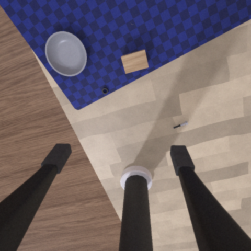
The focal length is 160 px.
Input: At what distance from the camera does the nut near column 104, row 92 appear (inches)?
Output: Maybe 14.1 in.
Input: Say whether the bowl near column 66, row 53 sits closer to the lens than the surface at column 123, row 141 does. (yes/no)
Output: Yes.
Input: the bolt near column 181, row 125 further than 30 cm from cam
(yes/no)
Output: Yes.
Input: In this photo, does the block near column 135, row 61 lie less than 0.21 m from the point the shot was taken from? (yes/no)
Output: No.
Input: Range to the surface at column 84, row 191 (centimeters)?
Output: The camera is 139.6 cm from the surface at column 84, row 191.
